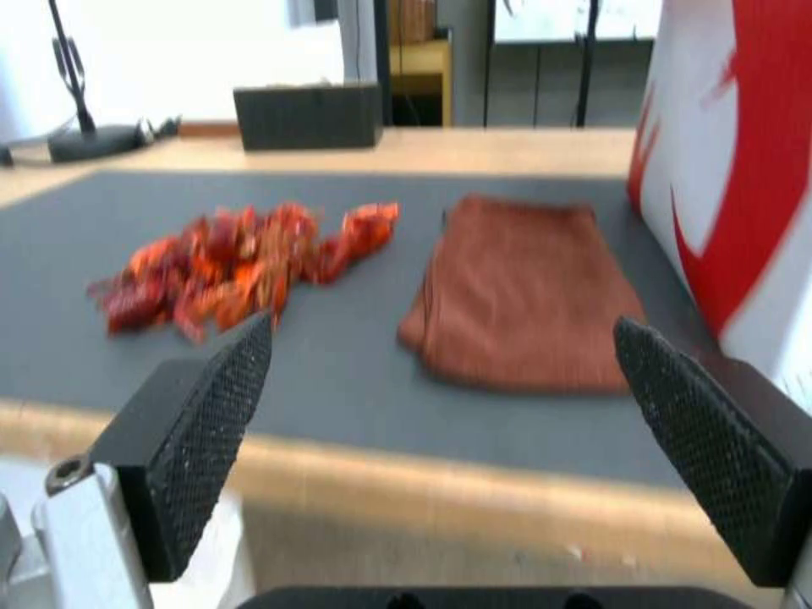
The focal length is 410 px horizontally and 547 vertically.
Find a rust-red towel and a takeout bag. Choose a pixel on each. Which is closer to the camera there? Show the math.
Rust-red towel: at (524, 288), depth: about 27.9 cm
Takeout bag: at (745, 170), depth: about 21.1 cm
Depths: 21.1 < 27.9
Answer: takeout bag
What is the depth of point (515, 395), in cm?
22.6
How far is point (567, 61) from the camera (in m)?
2.256
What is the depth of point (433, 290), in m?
0.279
